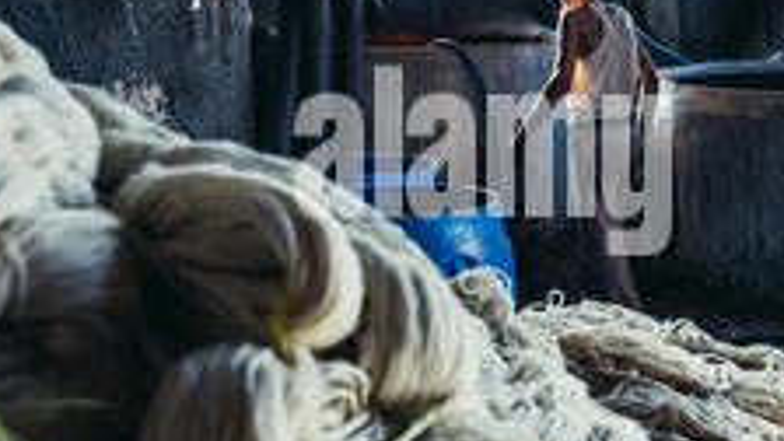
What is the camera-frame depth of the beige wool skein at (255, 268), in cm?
140.8
